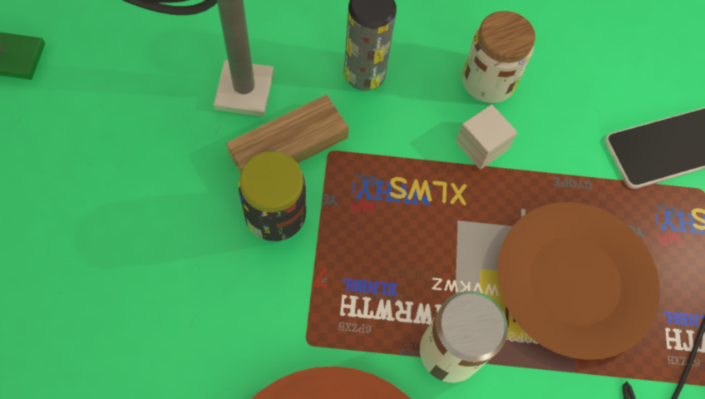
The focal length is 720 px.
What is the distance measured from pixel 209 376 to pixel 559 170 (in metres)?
0.468

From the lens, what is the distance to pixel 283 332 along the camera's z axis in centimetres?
77.0

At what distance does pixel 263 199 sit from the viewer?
28.52 inches

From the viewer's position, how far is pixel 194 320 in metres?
0.770

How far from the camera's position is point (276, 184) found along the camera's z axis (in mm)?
732

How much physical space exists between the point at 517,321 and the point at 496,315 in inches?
4.75

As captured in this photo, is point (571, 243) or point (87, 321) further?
point (571, 243)

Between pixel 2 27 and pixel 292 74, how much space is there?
0.371 m

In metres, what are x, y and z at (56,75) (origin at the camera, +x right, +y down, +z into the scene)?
(-0.362, -0.152, 0.882)

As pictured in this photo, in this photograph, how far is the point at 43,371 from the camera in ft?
2.431

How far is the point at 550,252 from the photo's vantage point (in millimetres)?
817

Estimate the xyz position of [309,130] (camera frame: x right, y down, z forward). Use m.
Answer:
(-0.050, -0.080, 0.837)

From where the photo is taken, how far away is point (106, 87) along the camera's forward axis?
2.883 ft

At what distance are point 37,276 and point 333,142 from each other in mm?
360

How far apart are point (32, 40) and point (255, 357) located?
0.480 meters

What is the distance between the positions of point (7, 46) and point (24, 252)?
267 mm

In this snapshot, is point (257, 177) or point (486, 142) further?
point (486, 142)

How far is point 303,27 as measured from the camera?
0.929 m

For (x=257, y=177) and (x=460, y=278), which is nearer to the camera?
(x=257, y=177)

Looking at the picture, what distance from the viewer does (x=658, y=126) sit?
0.886 metres

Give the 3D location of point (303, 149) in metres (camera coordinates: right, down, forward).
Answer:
(-0.057, -0.058, 0.827)
